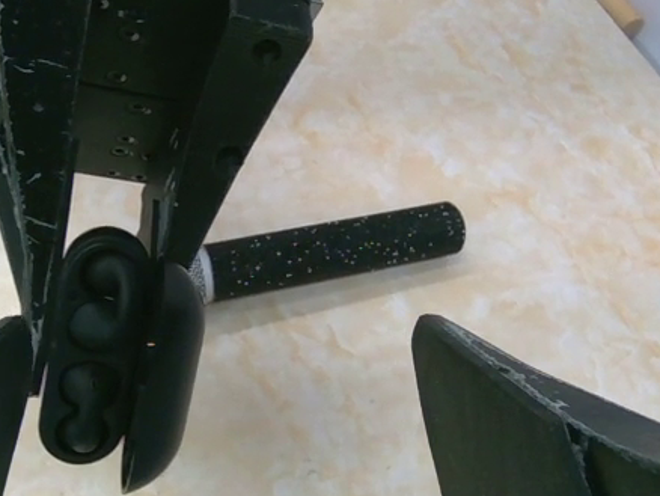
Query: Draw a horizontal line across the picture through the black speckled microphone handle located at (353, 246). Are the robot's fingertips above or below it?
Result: Below
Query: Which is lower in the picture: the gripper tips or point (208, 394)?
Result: Point (208, 394)
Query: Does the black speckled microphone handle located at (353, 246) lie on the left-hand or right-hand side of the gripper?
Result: Right
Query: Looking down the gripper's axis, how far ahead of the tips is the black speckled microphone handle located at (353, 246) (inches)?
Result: 8.0 inches
